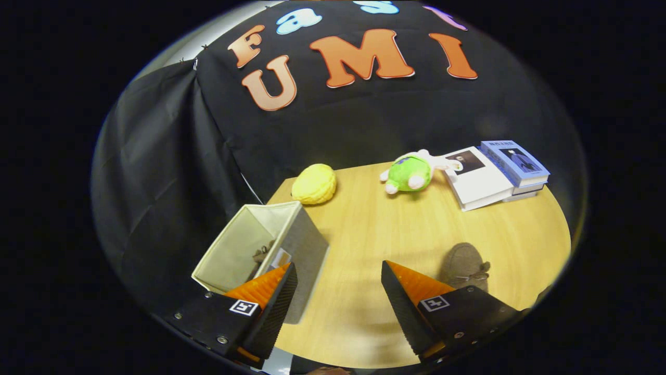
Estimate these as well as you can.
From where the picture was taken, the yellow plush is about 539 millimeters away.
Side to side, the width of the yellow plush is about 148 millimeters.
Measured from the camera, the open grey fabric storage box is 293 millimeters away.
The distance from the camera to the wooden table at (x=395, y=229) is 395 millimeters.
